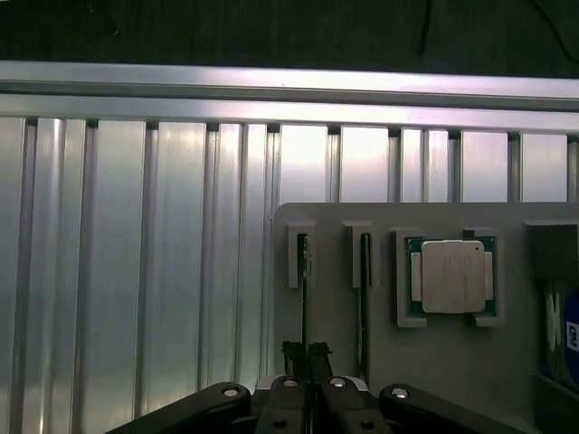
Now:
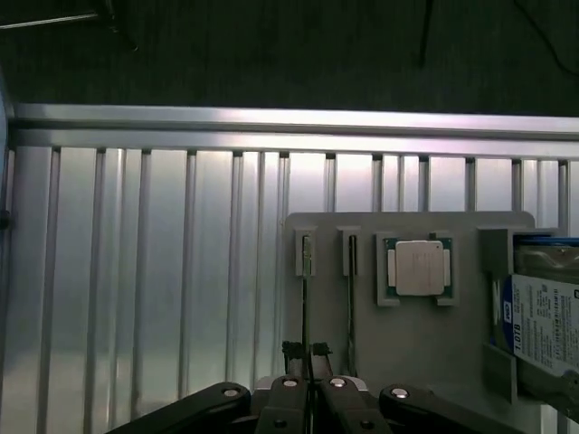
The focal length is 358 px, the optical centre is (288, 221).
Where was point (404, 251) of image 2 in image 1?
[433, 255]
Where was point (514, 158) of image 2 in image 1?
[570, 134]
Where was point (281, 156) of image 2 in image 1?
[270, 130]
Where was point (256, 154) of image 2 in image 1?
[237, 126]
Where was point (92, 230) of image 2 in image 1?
[20, 226]
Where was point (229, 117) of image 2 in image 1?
[201, 78]
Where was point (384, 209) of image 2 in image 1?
[403, 199]
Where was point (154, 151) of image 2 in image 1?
[102, 122]
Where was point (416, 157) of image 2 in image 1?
[445, 132]
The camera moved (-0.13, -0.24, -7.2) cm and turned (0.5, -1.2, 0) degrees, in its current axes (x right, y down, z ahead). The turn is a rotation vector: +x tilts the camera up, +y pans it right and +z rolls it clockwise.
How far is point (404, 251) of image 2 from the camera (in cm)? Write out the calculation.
Same point in image 1: (433, 255)
Lens distortion: small
Corrected for the turn = (433, 255) rotated by (-0.5, 1.2, 0) degrees = (442, 258)
Disparity in x = 442 − 404 = 38 px
Pixels from centre = 442 − 288 = 154 px
Depth = (focal length × move right − pixels from centre × move ahead) ÷ disparity = (358 × (-0.13) − 154 × (-7.2)) ÷ 38 = (-46.54 − (-1108.8)) ÷ 38 = 1062.26 ÷ 38 = 28.0 cm
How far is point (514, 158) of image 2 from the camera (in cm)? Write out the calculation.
Same point in image 1: (570, 134)
Lens distortion: small
Corrected for the turn = (570, 134) rotated by (-0.5, 1.2, 0) degrees = (582, 136)
Disparity in x = 582 − 514 = 68 px
Pixels from centre = 582 − 288 = 294 px
Depth = (focal length × move right − pixels from centre × move ahead) ÷ disparity = (358 × (-0.13) − 294 × (-7.2)) ÷ 68 = (-46.54 − (-2116.8)) ÷ 68 = 2070.26 ÷ 68 = 30.4 cm
